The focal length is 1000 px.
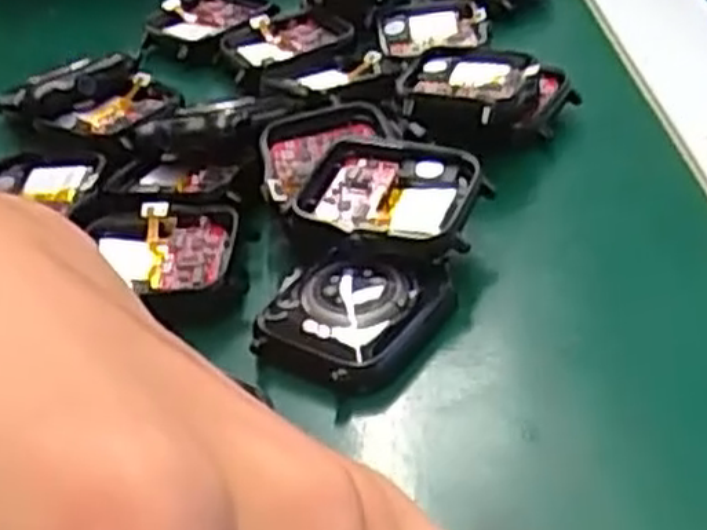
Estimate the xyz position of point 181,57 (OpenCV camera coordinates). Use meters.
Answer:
(-0.063, -0.076, 0.372)

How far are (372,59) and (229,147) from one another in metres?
0.074

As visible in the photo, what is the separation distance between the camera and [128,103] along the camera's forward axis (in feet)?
1.101

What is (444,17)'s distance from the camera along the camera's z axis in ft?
1.180

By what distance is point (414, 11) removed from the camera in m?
0.363

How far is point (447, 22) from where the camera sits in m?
0.360

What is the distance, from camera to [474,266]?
0.801ft

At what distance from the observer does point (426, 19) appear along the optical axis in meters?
0.360

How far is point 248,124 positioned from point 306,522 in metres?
0.179

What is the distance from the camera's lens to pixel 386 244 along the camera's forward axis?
0.779 feet

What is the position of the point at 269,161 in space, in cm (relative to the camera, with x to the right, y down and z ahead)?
(-2.3, -2.8, 27.2)

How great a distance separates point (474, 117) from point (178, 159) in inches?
3.36

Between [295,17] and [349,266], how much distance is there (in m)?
0.162

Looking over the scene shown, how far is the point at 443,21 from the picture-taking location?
0.360 meters

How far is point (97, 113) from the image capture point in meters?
0.332

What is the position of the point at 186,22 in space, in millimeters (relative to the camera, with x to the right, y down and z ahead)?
(-63, -92, 387)
